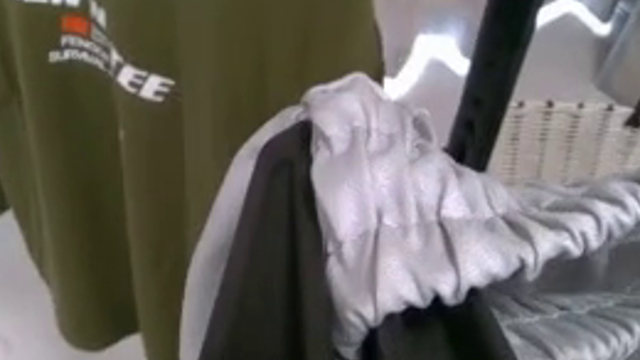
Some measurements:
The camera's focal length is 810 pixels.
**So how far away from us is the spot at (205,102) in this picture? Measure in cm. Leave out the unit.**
47.3

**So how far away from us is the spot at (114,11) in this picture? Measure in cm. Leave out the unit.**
45.5

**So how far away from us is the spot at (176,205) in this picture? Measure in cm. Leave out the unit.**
55.1

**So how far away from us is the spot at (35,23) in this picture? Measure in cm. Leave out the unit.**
48.0

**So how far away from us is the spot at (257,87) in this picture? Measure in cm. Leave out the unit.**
46.3

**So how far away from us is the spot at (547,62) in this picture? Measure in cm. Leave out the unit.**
181.4

